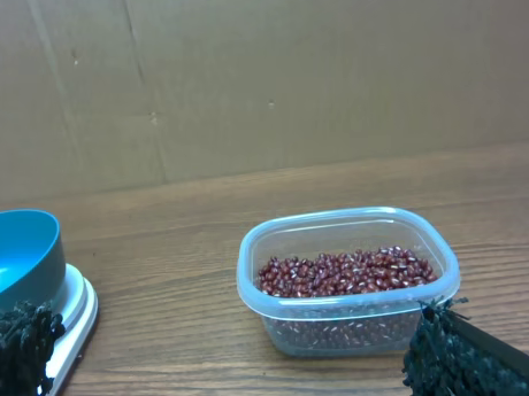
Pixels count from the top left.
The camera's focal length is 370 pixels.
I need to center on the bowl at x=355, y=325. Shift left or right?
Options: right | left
right

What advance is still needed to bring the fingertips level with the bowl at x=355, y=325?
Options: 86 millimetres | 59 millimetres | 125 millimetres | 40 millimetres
125 millimetres

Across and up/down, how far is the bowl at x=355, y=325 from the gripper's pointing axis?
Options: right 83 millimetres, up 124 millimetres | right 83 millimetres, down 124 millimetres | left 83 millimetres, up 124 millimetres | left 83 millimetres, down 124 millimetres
right 83 millimetres, down 124 millimetres

